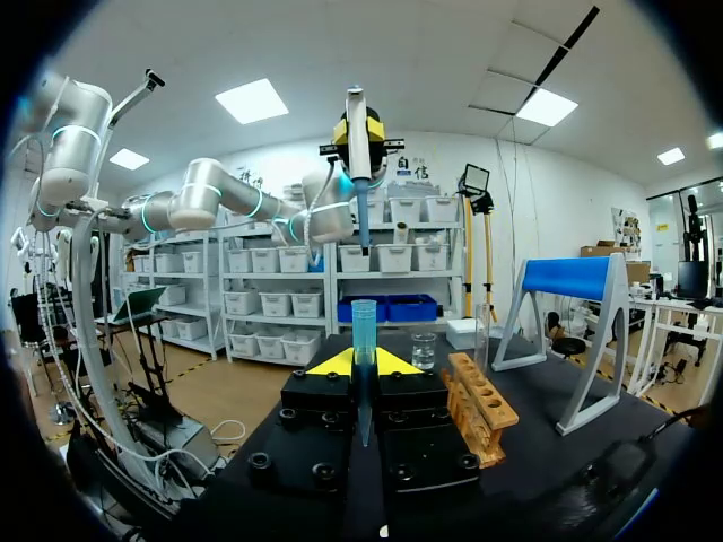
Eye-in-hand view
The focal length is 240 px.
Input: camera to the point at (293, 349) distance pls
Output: Somewhere near 2.01 m.
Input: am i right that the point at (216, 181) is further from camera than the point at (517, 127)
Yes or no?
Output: No
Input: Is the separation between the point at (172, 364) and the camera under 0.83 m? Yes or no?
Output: No
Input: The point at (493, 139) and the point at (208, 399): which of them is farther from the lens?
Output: The point at (493, 139) lies farther out.
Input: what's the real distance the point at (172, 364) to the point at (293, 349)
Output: 1.47 m
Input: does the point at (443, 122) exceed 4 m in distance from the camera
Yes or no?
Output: No
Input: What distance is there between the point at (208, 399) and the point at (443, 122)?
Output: Around 3.55 m.
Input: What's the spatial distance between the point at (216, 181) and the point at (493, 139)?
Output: I'd say 3.14 m.
